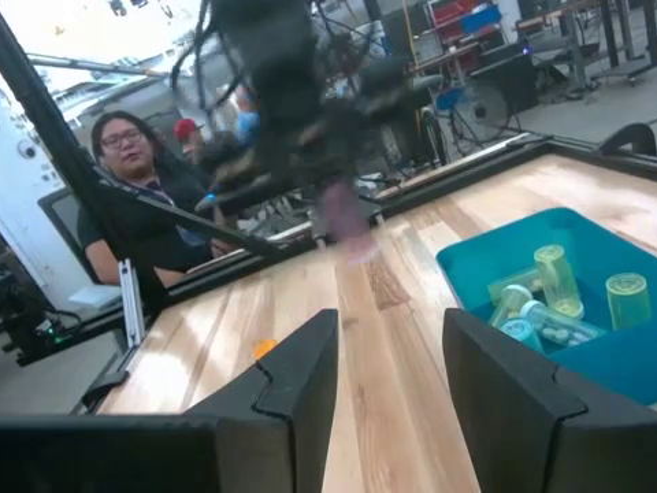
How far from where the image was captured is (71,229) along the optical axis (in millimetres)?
1545

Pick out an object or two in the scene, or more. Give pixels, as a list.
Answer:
- person (130, 152)

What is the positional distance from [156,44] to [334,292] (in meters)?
3.804

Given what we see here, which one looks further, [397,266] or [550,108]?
[550,108]

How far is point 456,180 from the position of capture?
2.448 ft

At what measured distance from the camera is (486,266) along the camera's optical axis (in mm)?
410

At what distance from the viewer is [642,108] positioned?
9.600 ft

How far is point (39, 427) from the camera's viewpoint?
0.120ft

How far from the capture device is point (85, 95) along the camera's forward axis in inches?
140.89

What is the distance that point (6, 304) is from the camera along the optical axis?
791 millimetres

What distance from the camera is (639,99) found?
10.251 feet

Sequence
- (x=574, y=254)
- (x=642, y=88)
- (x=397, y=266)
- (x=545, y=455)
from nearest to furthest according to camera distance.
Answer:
(x=545, y=455)
(x=574, y=254)
(x=397, y=266)
(x=642, y=88)

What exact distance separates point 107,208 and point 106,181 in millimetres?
45

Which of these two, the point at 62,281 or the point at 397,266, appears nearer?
the point at 397,266

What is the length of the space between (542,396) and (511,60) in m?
3.956

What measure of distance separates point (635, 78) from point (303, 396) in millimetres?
4655

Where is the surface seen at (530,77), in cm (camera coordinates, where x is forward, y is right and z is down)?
(352.7, 164.1, -137.3)

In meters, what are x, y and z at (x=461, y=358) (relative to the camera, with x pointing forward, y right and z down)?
(0.090, 0.028, 0.023)
